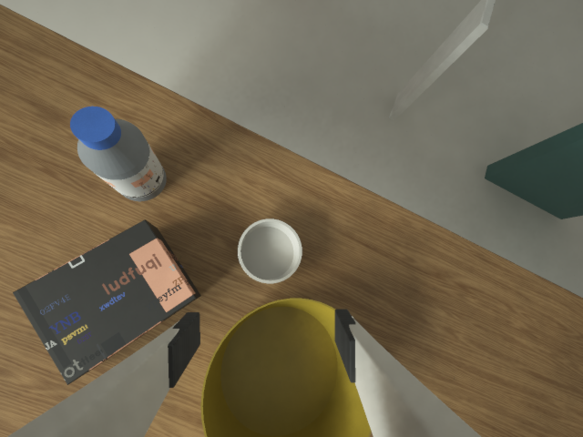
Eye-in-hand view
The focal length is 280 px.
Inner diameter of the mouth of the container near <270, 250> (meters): 0.065 m
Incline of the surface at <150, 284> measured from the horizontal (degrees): 0 degrees
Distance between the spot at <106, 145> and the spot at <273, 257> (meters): 0.196 m
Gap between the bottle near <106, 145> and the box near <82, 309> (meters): 0.035 m
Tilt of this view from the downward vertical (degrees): 17 degrees
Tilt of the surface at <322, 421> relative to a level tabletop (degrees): 77 degrees
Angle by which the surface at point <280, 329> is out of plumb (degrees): 90 degrees
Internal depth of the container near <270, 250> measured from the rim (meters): 0.023 m
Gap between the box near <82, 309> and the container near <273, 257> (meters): 0.052 m
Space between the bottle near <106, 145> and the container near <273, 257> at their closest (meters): 0.107 m
